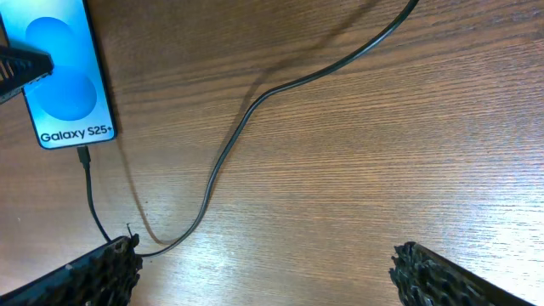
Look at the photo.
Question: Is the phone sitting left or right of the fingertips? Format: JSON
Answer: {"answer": "left"}

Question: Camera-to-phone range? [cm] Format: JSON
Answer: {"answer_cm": 27.2}

